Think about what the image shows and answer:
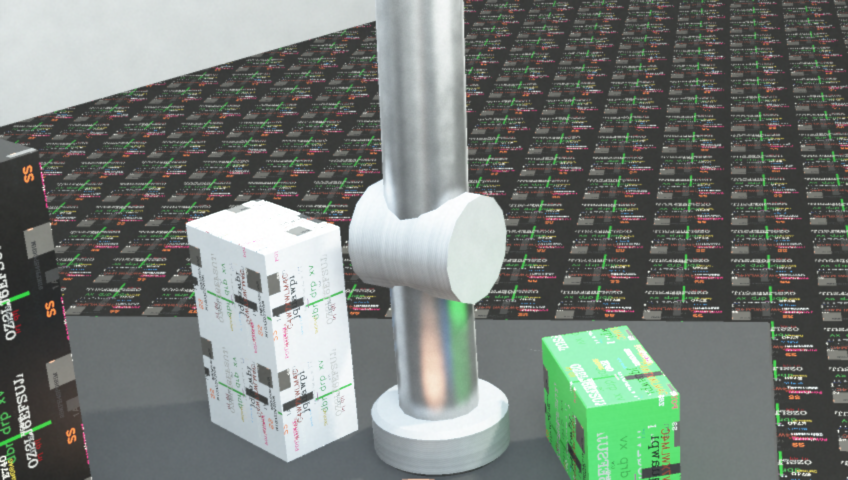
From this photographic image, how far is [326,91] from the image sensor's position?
14.477 feet

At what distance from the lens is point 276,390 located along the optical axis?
3.767 feet

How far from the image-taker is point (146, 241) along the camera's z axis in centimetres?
342.0

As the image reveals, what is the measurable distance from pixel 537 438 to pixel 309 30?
389.7cm

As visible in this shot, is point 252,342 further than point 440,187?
Yes

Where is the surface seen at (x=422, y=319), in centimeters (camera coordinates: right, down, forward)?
(-0.1, 5.4, 110.9)

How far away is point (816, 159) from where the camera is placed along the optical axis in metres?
3.62

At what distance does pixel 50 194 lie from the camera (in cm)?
375.3

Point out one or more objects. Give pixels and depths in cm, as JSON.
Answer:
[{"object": "box", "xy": [609, 408], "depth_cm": 104.7}]

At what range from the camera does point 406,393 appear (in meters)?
1.14

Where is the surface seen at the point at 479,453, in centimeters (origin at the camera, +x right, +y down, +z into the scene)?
(3.9, 14.9, 113.1)

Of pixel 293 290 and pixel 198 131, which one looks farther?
pixel 198 131

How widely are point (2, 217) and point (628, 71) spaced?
3.57 m

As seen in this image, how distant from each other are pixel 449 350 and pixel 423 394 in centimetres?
3.8

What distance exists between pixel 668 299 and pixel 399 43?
1973 mm

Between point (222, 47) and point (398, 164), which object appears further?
point (222, 47)

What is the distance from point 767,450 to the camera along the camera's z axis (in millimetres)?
1136

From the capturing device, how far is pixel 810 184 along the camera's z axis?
3469 mm
